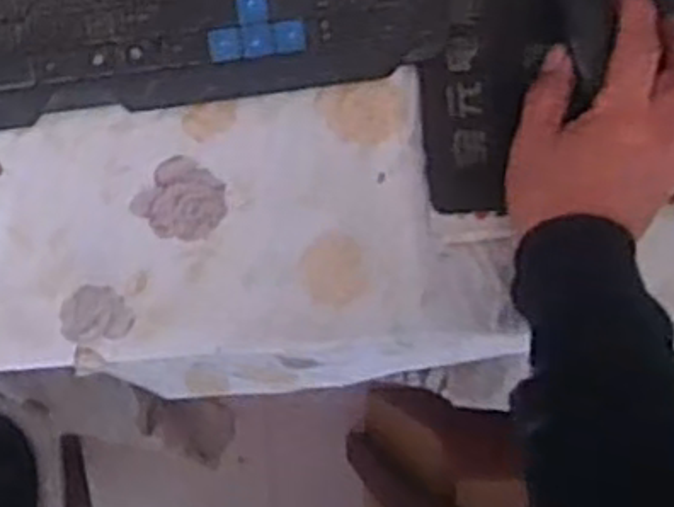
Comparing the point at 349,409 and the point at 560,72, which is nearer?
the point at 560,72

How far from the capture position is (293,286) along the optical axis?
2.018ft

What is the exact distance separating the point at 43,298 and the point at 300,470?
39.07 inches

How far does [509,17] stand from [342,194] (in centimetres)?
15.1

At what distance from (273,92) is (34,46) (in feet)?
0.462

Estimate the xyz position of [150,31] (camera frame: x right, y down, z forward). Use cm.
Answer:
(-10.4, -12.4, 55.7)

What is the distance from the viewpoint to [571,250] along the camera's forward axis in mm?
654

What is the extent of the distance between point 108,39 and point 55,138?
0.065m

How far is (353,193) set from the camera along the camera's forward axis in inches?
24.44

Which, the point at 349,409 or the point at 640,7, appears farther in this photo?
the point at 349,409

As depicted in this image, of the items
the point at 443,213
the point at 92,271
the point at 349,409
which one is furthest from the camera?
the point at 349,409

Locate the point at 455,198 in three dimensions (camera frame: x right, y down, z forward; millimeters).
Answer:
(69, -35, 634)

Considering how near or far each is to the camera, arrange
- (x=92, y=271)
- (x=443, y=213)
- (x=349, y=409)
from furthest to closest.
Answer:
1. (x=349, y=409)
2. (x=443, y=213)
3. (x=92, y=271)

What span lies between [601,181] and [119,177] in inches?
10.65

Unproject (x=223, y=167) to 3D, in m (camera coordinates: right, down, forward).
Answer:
(-0.066, -0.050, 0.595)

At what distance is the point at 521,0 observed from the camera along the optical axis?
0.636 metres

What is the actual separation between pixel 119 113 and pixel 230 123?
6.5cm

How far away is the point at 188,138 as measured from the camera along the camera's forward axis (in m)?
0.588

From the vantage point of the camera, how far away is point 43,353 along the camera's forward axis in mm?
572

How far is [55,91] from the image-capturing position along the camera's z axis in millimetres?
545

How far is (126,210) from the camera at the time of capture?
1.909ft

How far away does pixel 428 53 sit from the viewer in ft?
1.999
